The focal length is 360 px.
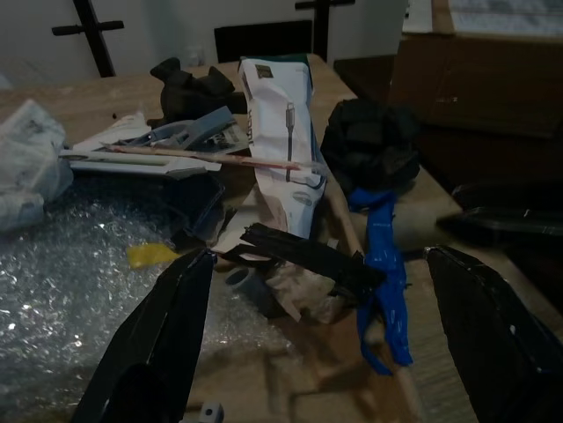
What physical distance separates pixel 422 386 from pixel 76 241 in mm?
228

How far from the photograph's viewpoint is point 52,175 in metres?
0.22

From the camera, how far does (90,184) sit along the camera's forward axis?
0.814ft

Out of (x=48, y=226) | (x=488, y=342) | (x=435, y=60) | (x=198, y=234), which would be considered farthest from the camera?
(x=435, y=60)

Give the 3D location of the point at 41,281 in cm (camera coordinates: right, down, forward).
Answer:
(-13.7, 4.1, 19.2)

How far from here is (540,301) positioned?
0.25 m

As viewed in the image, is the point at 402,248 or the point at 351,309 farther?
the point at 402,248

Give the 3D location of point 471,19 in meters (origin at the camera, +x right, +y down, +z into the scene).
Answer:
(0.234, -0.239, 0.450)

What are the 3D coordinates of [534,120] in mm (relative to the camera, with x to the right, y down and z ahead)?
(307, -108, 439)

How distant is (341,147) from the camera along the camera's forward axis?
0.32 metres

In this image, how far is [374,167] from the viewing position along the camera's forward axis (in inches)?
12.24

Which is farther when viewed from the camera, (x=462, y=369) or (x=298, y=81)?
(x=298, y=81)

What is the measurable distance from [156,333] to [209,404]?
0.13 metres

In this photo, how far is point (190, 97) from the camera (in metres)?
0.34

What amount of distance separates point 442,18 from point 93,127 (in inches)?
18.93

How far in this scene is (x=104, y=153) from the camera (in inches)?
10.06

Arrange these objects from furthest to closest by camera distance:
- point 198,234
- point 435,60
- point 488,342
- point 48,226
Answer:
point 435,60
point 198,234
point 48,226
point 488,342

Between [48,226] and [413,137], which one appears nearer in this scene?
[48,226]

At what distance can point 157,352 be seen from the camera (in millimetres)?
66

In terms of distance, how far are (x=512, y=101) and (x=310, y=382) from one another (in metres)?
0.42

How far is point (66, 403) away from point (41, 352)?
28 millimetres

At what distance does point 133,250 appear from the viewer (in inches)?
8.95

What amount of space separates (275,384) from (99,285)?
117 mm
